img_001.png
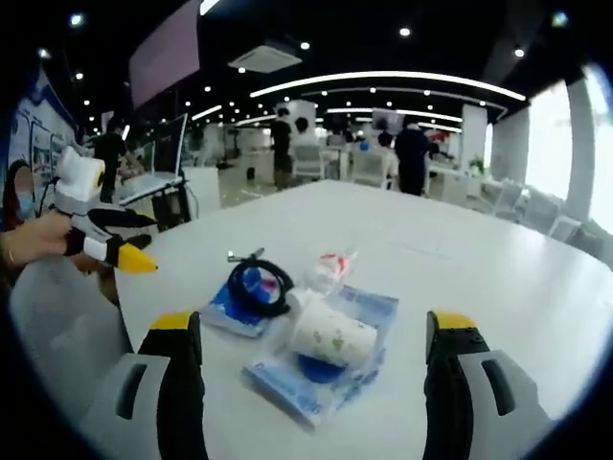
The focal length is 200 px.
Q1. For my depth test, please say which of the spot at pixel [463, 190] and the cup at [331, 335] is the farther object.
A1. Ranking the spot at pixel [463, 190] and the cup at [331, 335] by depth, the farther comes out as the spot at pixel [463, 190].

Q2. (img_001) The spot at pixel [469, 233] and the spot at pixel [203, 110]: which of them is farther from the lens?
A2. Depth comparison of the spot at pixel [469, 233] and the spot at pixel [203, 110]: the farther is the spot at pixel [203, 110].

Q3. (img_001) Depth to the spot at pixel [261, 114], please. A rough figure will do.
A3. The range from the camera to the spot at pixel [261, 114] is 4.9m.

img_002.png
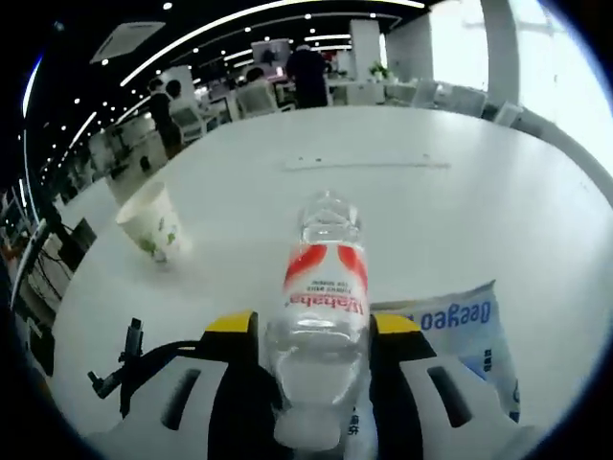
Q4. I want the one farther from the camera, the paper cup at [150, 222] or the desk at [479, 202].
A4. Between the desk at [479, 202] and the paper cup at [150, 222], the one that lies farther from the camera is the desk.

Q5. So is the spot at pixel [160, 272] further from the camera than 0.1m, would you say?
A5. Yes

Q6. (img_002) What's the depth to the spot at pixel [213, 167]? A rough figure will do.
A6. Relative to the camera, the spot at pixel [213, 167] sits at a depth of 0.4m.

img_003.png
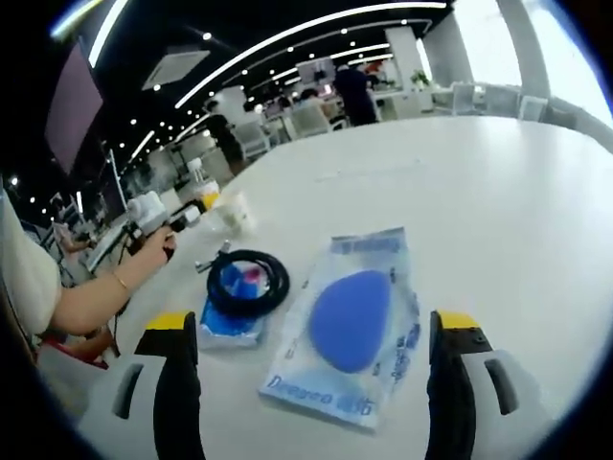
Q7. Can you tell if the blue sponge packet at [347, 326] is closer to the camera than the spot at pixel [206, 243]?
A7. Yes

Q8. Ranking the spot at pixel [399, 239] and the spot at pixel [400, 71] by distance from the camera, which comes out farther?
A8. Measured from the camera, the farther of the spot at pixel [399, 239] and the spot at pixel [400, 71] is the spot at pixel [400, 71].

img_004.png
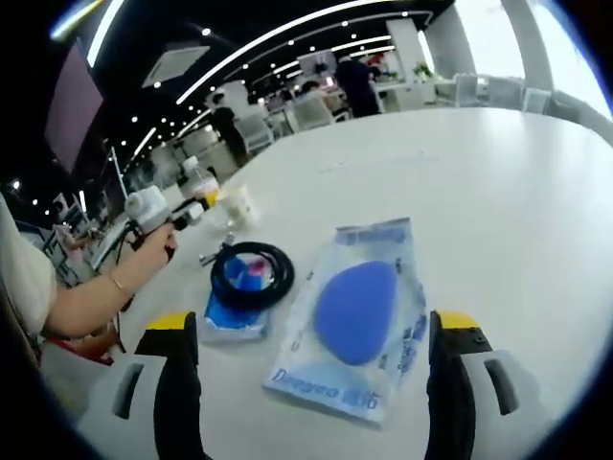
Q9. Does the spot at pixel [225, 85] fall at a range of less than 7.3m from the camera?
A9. Yes

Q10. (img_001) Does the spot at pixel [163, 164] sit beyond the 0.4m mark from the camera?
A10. Yes

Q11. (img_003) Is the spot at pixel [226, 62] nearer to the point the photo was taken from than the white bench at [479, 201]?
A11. No

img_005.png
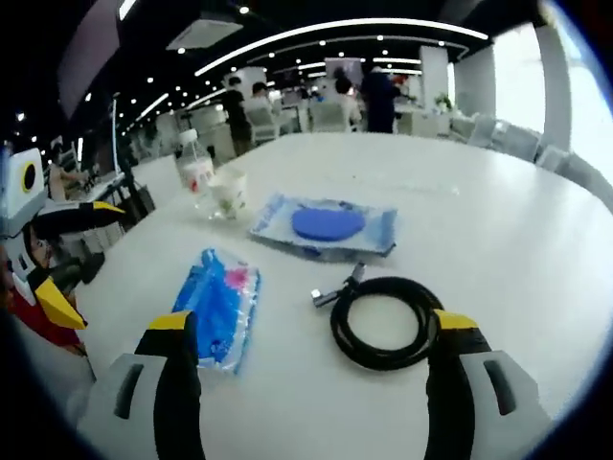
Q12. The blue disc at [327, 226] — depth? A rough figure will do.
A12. The scene depth at the blue disc at [327, 226] is 0.3m.

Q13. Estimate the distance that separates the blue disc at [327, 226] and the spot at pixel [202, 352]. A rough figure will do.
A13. The direct distance between the blue disc at [327, 226] and the spot at pixel [202, 352] works out to 0.2m.

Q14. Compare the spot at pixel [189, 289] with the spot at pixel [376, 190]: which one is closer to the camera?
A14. Of the spot at pixel [189, 289] and the spot at pixel [376, 190], the camera is closer to the spot at pixel [189, 289].

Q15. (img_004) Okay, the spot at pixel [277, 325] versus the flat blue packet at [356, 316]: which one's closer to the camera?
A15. In the comparison between the spot at pixel [277, 325] and the flat blue packet at [356, 316], the closer to the camera is the flat blue packet at [356, 316].

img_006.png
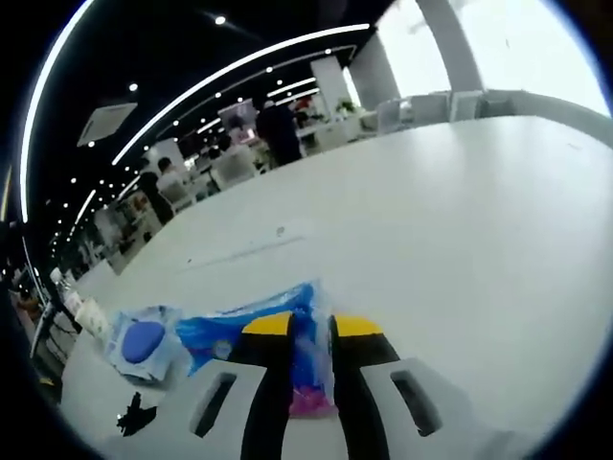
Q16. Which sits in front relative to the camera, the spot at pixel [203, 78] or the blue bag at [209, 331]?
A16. Of the blue bag at [209, 331] and the spot at pixel [203, 78], the one nearer the lens is the blue bag at [209, 331].

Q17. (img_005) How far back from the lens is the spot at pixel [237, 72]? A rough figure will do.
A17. The estimated depth of the spot at pixel [237, 72] from the camera is 3.7m.

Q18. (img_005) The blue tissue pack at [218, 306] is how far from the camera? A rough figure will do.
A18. The z-distance from the camera to the blue tissue pack at [218, 306] is 0.2m.

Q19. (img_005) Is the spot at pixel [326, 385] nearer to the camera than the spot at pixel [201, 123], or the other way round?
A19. Out of the spot at pixel [201, 123] and the spot at pixel [326, 385], closest to the camera is the spot at pixel [326, 385].

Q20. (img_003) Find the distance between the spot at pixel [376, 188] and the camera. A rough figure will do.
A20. Along the camera's viewing axis, the spot at pixel [376, 188] is 0.4m out.

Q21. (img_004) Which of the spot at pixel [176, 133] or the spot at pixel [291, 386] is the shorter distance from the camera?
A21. Looking at the spot at pixel [176, 133] and the spot at pixel [291, 386], the camera sits closer to the spot at pixel [291, 386].

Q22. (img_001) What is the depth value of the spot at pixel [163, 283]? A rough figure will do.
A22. As far as I can tell, the spot at pixel [163, 283] is 0.3m from the camera.

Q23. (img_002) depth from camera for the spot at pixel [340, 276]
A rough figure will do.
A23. The z-distance from the camera to the spot at pixel [340, 276] is 0.1m.

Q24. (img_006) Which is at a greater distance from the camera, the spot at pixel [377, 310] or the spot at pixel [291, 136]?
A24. Of the spot at pixel [377, 310] and the spot at pixel [291, 136], the camera is farther from the spot at pixel [291, 136].

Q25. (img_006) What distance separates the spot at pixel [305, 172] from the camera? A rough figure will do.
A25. The spot at pixel [305, 172] appears at a camera distance of 0.6m.

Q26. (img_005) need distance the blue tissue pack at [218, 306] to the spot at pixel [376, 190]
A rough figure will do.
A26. A straight line from the blue tissue pack at [218, 306] to the spot at pixel [376, 190] would be 0.3m long.

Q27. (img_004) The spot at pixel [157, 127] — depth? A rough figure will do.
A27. From the lens, the spot at pixel [157, 127] is about 3.6m away.

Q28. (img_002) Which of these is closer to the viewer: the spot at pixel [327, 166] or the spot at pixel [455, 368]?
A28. Out of the spot at pixel [327, 166] and the spot at pixel [455, 368], closest to the camera is the spot at pixel [455, 368].

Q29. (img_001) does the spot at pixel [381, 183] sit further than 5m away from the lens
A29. No

